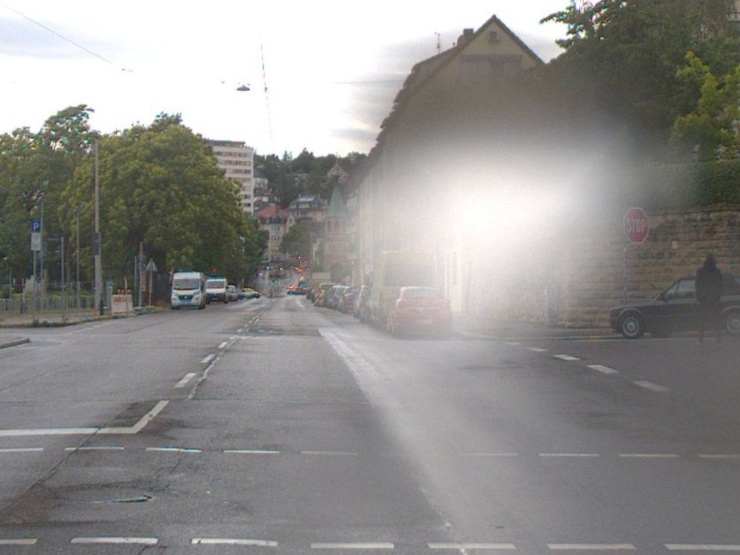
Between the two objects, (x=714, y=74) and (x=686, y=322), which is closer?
(x=686, y=322)

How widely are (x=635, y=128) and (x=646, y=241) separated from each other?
6.67m

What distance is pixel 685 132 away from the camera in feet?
128

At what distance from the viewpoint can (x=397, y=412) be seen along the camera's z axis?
16296mm

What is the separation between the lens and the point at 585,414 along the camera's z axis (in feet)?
54.2

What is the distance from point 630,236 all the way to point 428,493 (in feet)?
87.2

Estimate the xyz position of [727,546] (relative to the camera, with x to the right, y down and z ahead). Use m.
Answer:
(2.13, 1.52, 8.44)

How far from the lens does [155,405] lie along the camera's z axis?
17003 mm

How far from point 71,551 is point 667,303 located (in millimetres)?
25748

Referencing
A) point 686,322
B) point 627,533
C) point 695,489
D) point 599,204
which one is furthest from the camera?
point 599,204

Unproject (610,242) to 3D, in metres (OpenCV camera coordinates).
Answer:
(6.66, -0.93, 39.25)

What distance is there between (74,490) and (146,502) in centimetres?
68

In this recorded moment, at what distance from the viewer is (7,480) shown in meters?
10.7

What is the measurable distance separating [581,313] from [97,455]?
94.9 feet

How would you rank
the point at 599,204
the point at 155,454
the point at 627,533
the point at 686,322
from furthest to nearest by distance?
the point at 599,204 > the point at 686,322 > the point at 155,454 > the point at 627,533

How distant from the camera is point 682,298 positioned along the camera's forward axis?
32.3 metres

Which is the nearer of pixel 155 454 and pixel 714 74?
pixel 155 454

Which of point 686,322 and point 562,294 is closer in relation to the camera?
point 686,322

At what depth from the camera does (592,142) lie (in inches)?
1607

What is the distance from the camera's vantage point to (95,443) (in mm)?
12824

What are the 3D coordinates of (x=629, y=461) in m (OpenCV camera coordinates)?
(2.28, 1.53, 12.43)

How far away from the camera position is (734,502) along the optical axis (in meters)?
10.0

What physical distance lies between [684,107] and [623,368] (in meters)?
18.8
